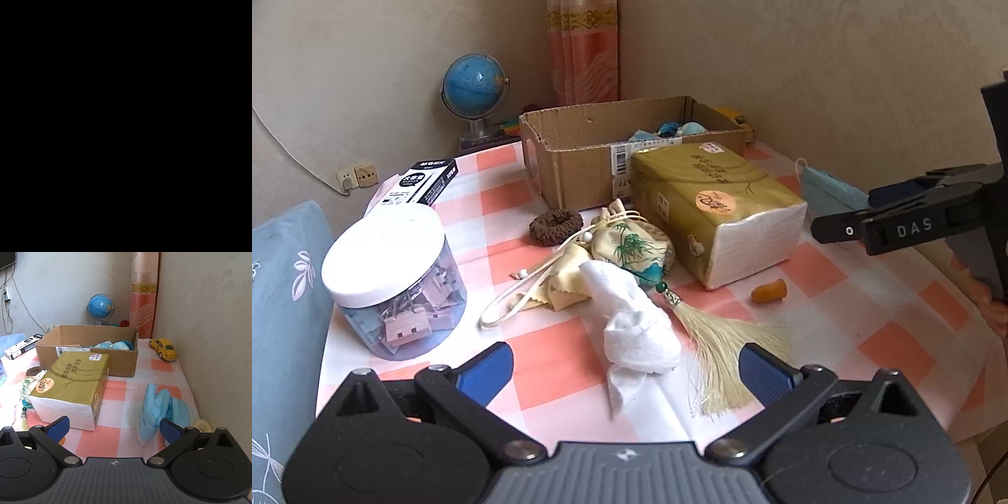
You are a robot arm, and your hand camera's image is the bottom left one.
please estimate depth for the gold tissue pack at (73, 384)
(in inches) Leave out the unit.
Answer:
7.4
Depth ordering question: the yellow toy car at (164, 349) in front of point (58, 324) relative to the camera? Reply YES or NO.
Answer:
YES
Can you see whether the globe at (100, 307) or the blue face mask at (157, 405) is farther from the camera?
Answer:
globe
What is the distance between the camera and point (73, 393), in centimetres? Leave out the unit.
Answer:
17.4
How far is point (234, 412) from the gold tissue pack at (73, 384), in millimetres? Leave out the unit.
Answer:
223
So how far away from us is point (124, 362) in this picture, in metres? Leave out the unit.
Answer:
0.283
